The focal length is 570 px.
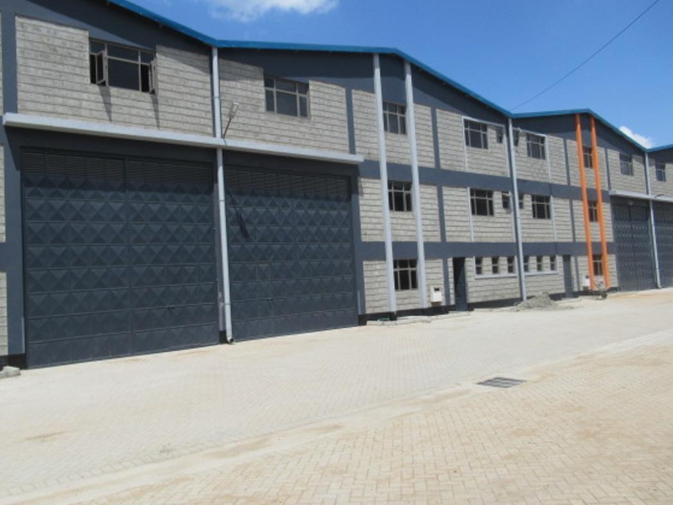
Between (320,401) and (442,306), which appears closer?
(320,401)

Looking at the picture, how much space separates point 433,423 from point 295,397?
316 cm

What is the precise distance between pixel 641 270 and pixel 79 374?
119ft

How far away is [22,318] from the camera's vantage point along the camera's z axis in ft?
49.6

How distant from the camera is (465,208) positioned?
27105 millimetres

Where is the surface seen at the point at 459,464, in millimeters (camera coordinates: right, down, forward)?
(1351, 2319, 6236)

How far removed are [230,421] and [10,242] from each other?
31.4 feet

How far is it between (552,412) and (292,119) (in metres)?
15.7

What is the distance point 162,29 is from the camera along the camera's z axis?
18.2m

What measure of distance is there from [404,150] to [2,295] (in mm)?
16209

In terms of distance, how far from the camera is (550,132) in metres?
33.2

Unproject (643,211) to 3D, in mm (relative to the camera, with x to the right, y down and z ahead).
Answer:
(21756, -2897, 39555)

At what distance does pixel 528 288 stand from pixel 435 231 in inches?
312

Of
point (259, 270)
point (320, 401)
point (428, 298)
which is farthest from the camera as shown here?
point (428, 298)

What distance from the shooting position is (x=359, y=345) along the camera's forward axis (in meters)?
17.1

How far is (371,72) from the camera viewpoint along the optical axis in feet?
78.7

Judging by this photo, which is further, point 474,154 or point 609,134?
point 609,134

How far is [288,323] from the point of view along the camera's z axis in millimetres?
20607

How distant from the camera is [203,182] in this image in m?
18.8

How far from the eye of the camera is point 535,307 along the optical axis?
26693mm

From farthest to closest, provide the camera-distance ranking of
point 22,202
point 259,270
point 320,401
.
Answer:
point 259,270, point 22,202, point 320,401

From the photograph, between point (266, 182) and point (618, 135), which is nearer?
point (266, 182)

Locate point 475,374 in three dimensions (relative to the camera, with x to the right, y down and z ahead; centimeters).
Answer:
(285, 250, 1159)
